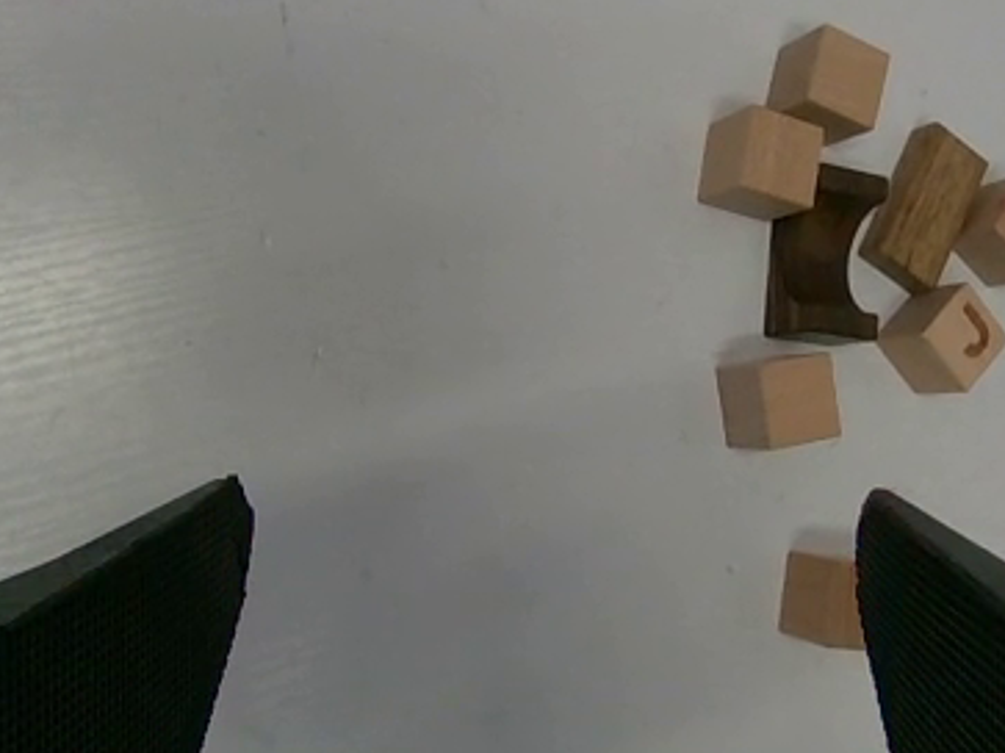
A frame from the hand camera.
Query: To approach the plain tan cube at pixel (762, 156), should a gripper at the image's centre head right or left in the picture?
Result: Right
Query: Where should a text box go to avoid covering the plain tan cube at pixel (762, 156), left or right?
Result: Left
